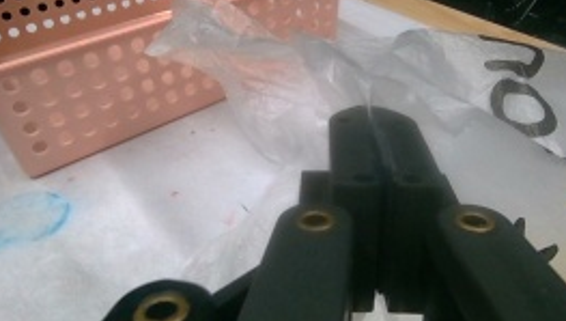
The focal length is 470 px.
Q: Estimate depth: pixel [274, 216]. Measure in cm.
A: That's 28 cm.
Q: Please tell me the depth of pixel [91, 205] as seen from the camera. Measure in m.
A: Depth: 0.30 m.
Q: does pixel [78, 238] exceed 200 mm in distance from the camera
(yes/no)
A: Yes
